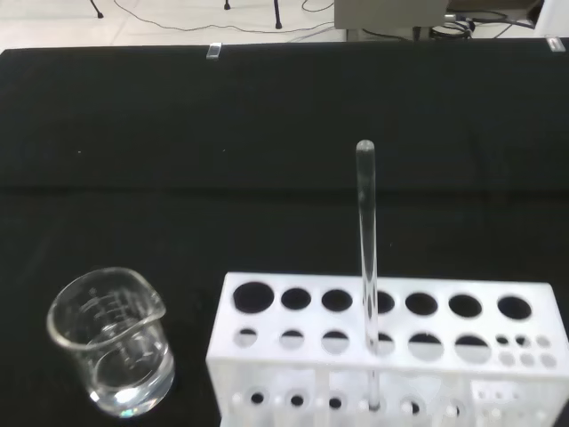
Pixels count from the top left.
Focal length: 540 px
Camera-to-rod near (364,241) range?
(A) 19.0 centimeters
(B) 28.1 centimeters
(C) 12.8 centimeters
B
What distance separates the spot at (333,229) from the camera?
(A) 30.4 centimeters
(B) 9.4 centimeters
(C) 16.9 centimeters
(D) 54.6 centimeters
D
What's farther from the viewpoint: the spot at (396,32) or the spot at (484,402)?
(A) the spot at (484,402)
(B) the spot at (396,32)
B
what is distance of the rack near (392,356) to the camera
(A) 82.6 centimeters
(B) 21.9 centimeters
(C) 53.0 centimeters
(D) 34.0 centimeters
D
